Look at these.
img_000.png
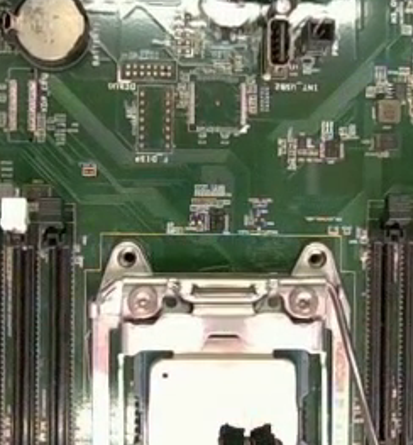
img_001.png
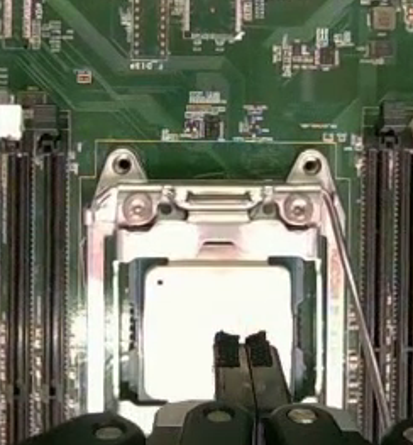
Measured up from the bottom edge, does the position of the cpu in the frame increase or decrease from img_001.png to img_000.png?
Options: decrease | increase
decrease
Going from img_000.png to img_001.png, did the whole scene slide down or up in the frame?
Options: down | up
up
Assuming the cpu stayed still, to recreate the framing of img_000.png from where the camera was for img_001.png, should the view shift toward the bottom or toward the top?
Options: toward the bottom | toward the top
toward the top
